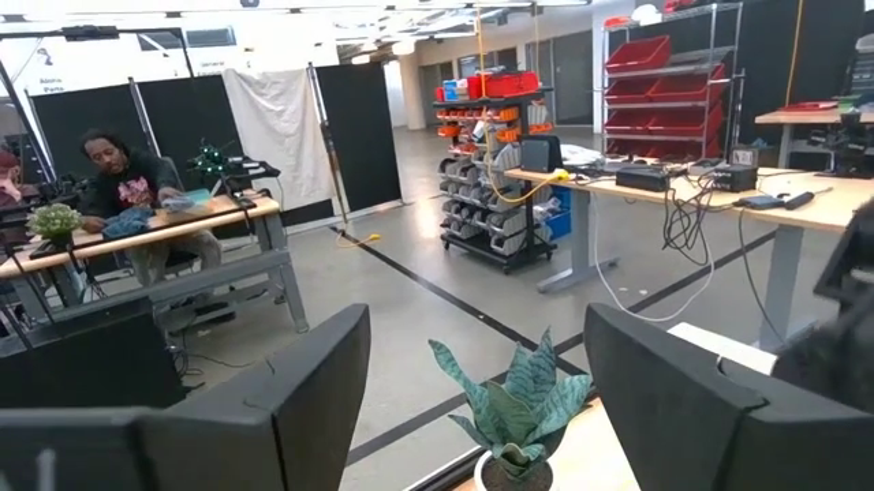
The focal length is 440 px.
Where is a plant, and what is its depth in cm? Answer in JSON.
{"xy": [52, 220], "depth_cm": 205.3}
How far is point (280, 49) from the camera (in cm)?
440.6
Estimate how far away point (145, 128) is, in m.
3.74
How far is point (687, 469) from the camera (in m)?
0.07
